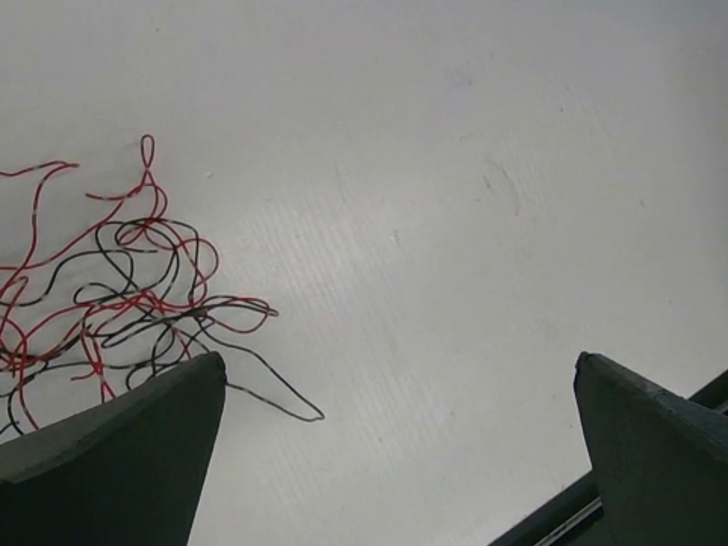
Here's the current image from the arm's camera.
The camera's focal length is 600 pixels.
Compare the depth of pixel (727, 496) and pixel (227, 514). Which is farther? Pixel (227, 514).
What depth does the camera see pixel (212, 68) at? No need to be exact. Close to 349 mm.
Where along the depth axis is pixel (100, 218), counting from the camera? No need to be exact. Looks like 329 mm.
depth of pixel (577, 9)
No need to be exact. It's 434 mm away.
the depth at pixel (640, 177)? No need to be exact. Approximately 454 mm.
